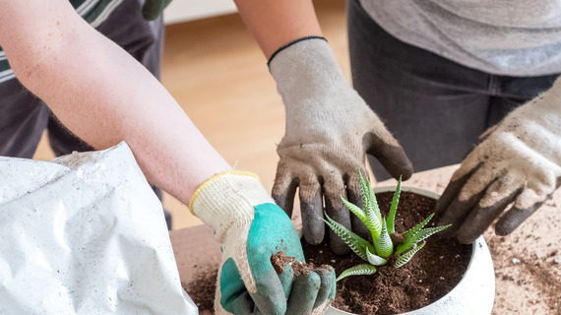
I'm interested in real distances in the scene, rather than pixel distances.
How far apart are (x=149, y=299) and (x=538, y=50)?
0.73 m

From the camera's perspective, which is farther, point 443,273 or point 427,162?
point 427,162

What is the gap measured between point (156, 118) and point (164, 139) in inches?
1.1

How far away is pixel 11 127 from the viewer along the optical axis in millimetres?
1173

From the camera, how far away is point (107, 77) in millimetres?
742

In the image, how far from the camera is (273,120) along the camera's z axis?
7.54 feet

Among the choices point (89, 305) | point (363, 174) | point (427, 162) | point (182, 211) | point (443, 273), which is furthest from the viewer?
point (182, 211)

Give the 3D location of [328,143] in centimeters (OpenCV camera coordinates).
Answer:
(7, -2, 82)

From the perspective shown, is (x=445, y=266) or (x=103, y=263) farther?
(x=445, y=266)

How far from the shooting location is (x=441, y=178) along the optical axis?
0.94m

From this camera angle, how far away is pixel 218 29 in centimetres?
281

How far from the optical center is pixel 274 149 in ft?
7.12

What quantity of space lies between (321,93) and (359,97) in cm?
7

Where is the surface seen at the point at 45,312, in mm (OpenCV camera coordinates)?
(-206, 137, 535)

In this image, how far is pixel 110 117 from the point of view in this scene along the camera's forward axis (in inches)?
28.9

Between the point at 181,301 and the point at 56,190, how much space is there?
163mm

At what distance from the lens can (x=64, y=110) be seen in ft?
2.47

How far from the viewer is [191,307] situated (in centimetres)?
62

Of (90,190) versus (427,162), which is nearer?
(90,190)

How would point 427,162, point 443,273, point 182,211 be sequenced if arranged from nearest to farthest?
point 443,273, point 427,162, point 182,211

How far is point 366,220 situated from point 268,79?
6.13 ft

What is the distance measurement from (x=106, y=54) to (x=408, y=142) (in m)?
0.64

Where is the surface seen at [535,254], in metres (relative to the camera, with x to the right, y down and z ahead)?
(0.36, 0.14, 0.82)
